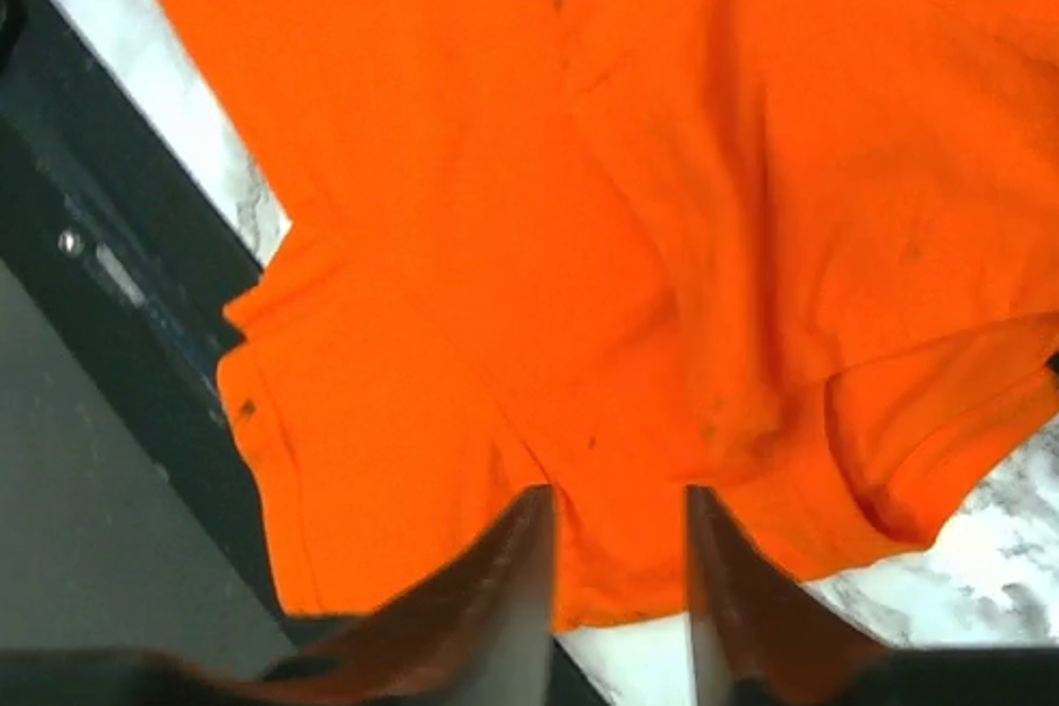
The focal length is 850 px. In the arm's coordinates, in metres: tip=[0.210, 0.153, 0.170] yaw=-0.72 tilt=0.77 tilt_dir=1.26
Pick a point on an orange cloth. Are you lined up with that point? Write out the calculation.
Orange cloth: pixel (737, 184)
Where the gripper would land if lowered vertically: (793, 381)
Offset right in the picture ~ -0.016 m
Offset up in the picture ~ 0.064 m
Picture right, in the arm's axes = (cos(yaw), sin(yaw)) = (cos(-0.72), sin(-0.72)) = (0.752, -0.659)
Picture up, in the arm's axes = (-sin(yaw), cos(yaw)) = (0.659, 0.752)
Move = offset right * picture right + offset up * picture up = -0.016 * (0.752, -0.659) + 0.064 * (0.659, 0.752) = (0.030, 0.059) m
Goal = tip + move = (0.210, 0.153) + (0.030, 0.059) = (0.240, 0.212) m
Distance to move = sqrt(0.030**2 + 0.059**2) = 0.066 m
Lined up (within 0.02 m)? 0.066 >= 0.02, so no
